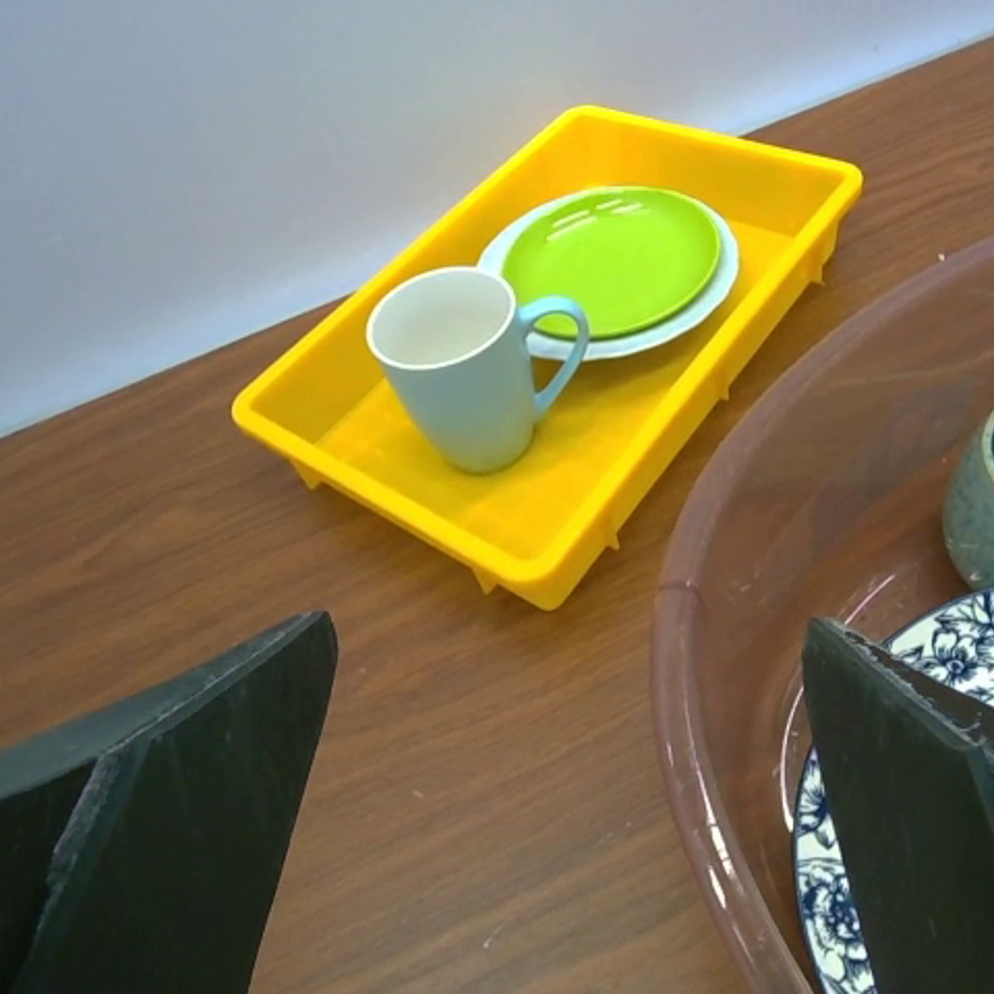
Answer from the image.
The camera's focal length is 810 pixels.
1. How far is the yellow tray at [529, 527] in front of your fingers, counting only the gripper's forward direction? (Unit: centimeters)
22.6
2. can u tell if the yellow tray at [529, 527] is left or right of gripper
left
